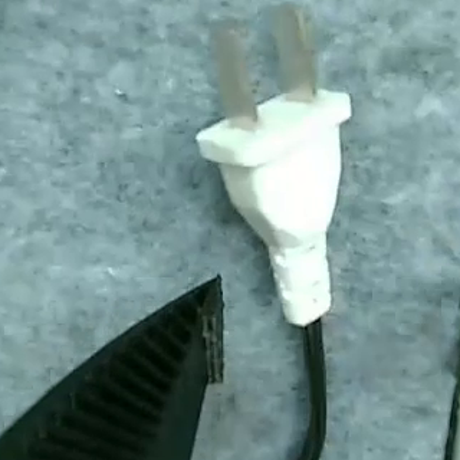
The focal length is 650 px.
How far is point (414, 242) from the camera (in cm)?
12.2
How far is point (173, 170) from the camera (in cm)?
11.5
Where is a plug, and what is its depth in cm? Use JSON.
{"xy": [279, 171], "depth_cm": 10.0}
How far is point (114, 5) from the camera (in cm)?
10.5
